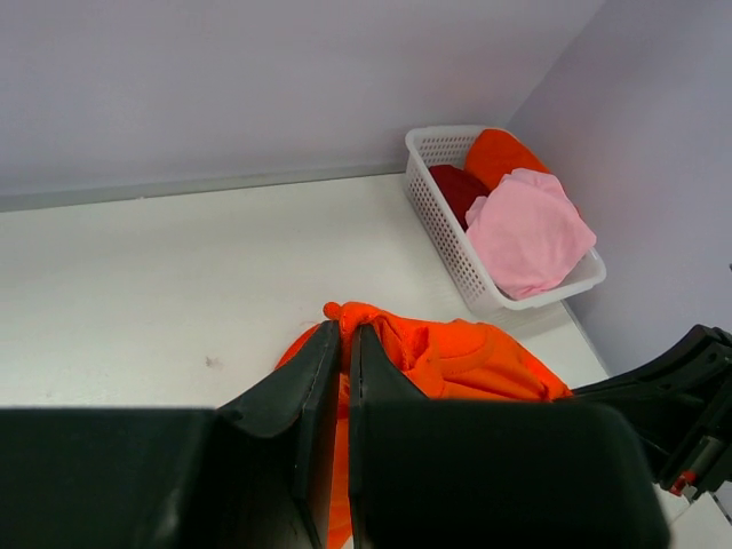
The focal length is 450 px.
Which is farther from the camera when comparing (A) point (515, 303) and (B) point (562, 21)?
(B) point (562, 21)

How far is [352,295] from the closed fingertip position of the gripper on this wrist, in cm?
51.4

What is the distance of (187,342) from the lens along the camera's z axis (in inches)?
21.36

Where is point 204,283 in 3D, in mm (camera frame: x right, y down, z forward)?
(-208, 2, 589)

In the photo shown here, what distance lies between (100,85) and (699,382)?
0.614m

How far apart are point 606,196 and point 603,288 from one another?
165 millimetres

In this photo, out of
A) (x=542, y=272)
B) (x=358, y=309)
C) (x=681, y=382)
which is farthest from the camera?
(x=542, y=272)

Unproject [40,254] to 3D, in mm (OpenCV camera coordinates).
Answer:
(-387, -32, 532)

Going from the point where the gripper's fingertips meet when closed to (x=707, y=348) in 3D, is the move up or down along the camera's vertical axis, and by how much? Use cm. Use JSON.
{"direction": "down", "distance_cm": 2.6}

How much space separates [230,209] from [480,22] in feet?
1.504

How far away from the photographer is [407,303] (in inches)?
27.24

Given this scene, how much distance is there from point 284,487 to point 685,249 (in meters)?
0.800

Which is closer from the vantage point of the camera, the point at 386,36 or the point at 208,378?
the point at 208,378

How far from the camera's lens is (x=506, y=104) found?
2.810ft

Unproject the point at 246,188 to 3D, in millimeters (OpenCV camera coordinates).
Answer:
(-179, -145, 696)

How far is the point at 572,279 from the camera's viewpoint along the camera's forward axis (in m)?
0.738

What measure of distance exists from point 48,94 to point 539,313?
765 mm

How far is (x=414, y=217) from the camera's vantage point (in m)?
0.792

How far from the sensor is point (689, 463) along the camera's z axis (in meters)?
0.276

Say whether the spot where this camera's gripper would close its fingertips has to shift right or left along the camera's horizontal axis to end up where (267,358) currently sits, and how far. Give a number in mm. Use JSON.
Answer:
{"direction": "left", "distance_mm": 115}

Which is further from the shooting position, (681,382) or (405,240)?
(405,240)

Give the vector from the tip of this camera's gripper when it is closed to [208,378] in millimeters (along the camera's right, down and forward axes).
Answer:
(-176, 98, 381)

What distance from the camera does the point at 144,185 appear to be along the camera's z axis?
2.099ft

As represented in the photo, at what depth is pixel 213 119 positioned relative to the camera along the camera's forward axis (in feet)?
1.970

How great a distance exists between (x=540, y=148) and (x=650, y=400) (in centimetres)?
67.9

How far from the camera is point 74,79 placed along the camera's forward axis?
1.564 ft

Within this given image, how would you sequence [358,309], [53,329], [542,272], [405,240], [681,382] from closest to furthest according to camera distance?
[358,309], [681,382], [53,329], [542,272], [405,240]
